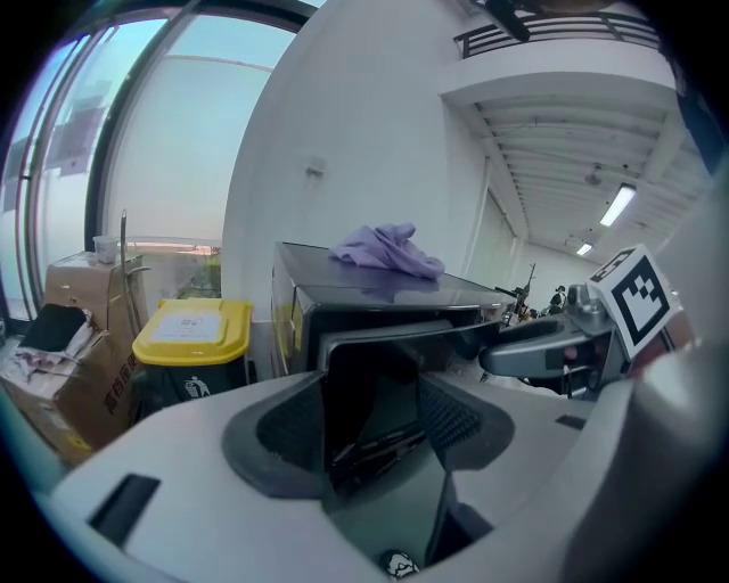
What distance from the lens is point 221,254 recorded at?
605 millimetres

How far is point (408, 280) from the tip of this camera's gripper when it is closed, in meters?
0.121

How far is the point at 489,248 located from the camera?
8.977ft

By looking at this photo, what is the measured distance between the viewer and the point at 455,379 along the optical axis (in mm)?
72

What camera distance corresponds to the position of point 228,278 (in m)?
0.649

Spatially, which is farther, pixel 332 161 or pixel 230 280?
pixel 332 161

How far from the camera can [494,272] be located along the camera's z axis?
11.077 ft

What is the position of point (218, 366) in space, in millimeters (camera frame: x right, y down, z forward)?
(-419, 217, 371)

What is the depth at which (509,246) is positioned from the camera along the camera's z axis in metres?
3.674

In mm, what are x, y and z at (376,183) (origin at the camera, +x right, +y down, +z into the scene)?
(57, -635, 934)

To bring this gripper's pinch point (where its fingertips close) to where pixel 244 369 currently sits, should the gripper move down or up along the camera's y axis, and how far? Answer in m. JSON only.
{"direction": "down", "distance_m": 0.214}

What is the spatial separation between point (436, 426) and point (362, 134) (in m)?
1.178

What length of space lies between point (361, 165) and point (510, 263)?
536.8 cm

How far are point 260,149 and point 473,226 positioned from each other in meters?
2.206

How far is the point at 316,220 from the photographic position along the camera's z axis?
815 millimetres

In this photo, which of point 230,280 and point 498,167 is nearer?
point 230,280

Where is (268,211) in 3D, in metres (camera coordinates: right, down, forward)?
(-0.444, -0.354, 0.674)

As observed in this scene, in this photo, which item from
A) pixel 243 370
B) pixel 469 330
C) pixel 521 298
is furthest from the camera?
pixel 521 298

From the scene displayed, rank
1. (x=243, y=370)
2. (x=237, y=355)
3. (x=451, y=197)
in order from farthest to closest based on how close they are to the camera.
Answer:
(x=451, y=197)
(x=243, y=370)
(x=237, y=355)

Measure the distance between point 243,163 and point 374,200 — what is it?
711mm

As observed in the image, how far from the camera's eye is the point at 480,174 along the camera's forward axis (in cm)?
162.8

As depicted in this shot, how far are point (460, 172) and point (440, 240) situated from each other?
2.483ft

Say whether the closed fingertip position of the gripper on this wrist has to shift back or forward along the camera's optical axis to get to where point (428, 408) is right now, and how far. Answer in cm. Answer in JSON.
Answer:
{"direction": "back", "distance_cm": 3.6}

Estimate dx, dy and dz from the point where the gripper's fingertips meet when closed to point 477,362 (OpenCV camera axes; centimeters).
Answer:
(9.0, 1.1, 1.9)

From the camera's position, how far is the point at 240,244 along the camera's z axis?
643 mm

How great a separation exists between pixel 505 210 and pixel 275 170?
12.593 feet
